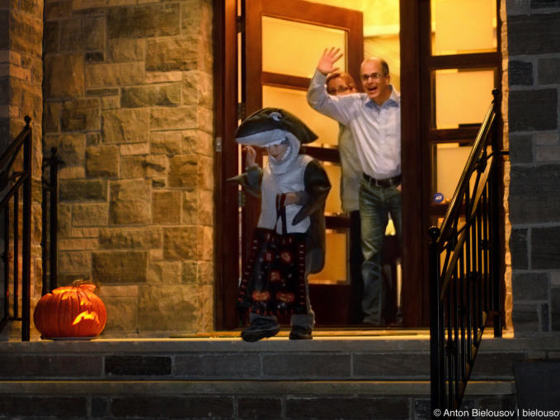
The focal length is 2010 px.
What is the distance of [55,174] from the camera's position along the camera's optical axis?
1280cm

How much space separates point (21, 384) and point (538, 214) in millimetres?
2723

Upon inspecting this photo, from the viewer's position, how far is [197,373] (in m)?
9.98

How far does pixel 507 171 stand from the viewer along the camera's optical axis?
1063 cm

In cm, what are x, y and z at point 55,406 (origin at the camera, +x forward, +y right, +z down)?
(999, -112, 98)

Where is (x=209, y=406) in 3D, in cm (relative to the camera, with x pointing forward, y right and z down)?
(957, -34, 94)

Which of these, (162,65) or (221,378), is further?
(162,65)

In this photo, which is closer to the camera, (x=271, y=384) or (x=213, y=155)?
(x=271, y=384)

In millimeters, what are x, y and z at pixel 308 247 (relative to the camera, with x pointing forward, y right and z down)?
(10477, 151, 198)

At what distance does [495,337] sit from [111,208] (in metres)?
3.75

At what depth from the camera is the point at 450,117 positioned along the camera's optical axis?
1290 centimetres

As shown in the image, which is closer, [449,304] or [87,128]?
[449,304]

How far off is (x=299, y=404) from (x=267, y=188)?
1610 mm

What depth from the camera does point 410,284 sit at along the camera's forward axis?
1261 cm

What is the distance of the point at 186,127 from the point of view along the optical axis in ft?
41.2

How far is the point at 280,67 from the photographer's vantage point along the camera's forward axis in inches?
528

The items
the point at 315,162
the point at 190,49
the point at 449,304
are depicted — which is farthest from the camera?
the point at 190,49

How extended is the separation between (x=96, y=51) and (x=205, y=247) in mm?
1471

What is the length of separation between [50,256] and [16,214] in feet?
5.25

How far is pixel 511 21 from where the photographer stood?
32.8ft

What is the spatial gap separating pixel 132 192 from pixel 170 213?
0.31 metres

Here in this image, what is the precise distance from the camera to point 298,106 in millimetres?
13727

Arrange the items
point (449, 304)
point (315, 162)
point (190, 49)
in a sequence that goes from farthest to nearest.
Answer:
point (190, 49)
point (315, 162)
point (449, 304)
